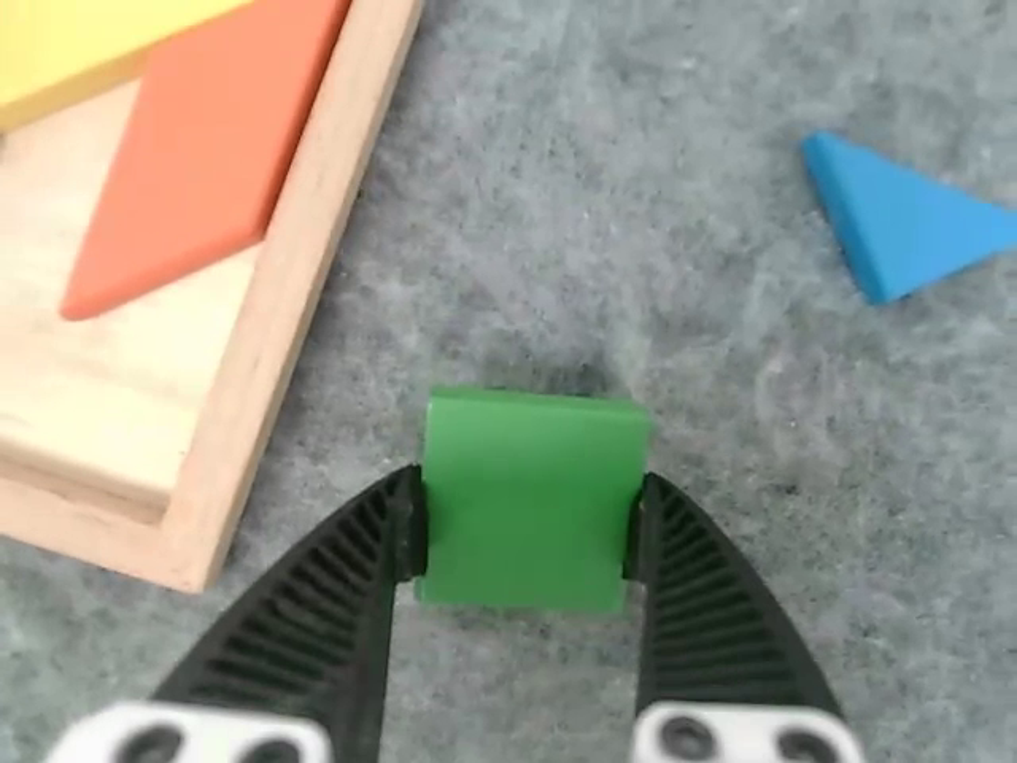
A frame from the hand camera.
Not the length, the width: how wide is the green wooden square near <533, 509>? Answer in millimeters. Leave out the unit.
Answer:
34
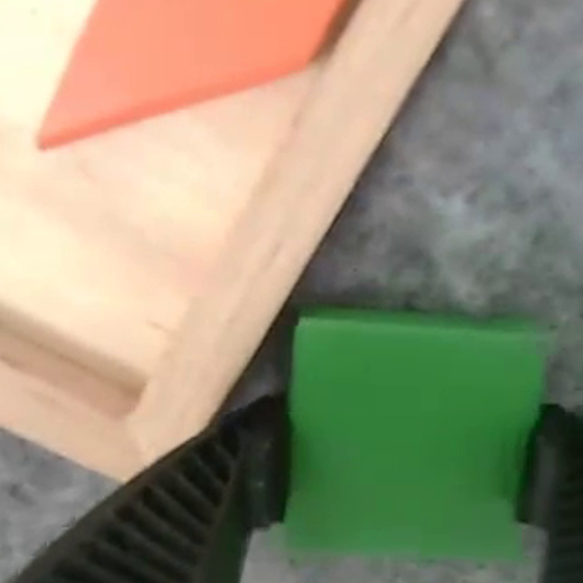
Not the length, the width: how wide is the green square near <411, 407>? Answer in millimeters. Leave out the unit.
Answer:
35
